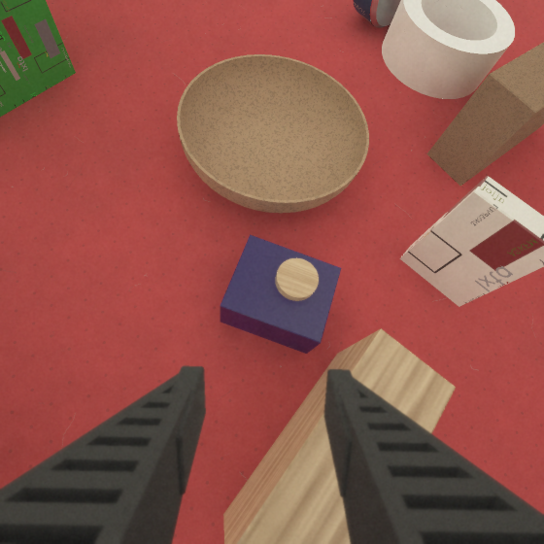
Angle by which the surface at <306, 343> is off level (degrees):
89
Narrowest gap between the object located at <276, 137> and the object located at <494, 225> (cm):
6
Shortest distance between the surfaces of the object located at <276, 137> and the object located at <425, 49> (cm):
10
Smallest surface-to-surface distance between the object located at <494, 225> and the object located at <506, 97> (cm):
8
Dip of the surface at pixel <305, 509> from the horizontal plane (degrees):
0
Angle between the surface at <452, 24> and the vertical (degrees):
0
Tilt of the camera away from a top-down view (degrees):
24
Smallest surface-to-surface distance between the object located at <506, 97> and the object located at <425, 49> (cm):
3
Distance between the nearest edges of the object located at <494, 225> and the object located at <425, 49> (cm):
18
